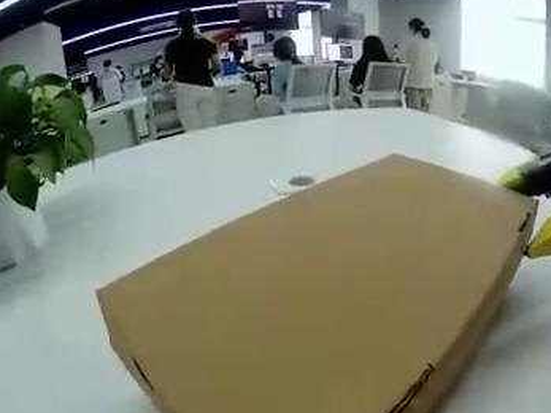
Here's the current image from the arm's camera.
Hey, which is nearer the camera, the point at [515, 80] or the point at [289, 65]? The point at [289, 65], I think.
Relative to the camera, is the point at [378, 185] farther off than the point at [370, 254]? Yes.
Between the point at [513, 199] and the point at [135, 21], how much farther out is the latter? 502.6cm.
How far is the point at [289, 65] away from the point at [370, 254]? I get 253.5cm.
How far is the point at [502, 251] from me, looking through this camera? Approximately 16.5cm.
